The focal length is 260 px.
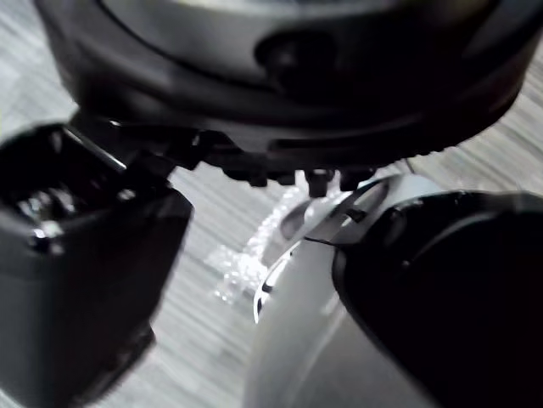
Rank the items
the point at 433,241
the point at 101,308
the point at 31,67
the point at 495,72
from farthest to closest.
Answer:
the point at 31,67
the point at 433,241
the point at 101,308
the point at 495,72

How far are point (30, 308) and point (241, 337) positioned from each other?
0.752 metres

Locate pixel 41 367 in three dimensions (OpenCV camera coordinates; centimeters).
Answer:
(-7.5, 5.1, 7.9)

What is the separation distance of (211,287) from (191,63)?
709mm

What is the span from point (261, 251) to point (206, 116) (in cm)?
62.7

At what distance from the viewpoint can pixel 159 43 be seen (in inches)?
2.16

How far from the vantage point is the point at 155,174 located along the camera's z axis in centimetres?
9.2

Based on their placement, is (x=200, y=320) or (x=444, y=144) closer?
(x=444, y=144)

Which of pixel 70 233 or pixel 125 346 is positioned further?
pixel 125 346

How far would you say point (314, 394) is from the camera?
0.251 ft

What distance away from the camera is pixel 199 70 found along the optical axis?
5.5 cm

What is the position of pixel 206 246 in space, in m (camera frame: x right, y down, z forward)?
(-0.184, 0.102, 0.672)

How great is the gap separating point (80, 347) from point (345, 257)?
0.113m

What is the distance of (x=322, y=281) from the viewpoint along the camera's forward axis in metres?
0.124

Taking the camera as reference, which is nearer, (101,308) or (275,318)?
(101,308)

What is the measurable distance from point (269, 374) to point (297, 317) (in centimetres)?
2.3

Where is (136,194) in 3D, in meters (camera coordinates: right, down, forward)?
(-0.047, -0.005, 0.085)

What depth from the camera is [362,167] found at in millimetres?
83

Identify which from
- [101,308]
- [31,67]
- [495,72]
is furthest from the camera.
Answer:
[31,67]

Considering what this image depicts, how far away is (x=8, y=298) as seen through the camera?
70 mm

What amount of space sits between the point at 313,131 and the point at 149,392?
99.6 centimetres

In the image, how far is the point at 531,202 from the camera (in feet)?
0.378

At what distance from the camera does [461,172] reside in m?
0.698
